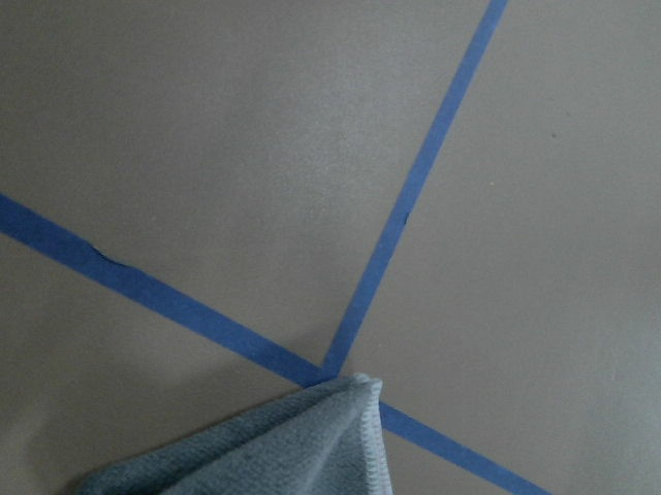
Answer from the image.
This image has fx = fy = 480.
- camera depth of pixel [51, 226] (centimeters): 15
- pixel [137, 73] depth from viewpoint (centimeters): 16
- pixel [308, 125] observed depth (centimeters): 19
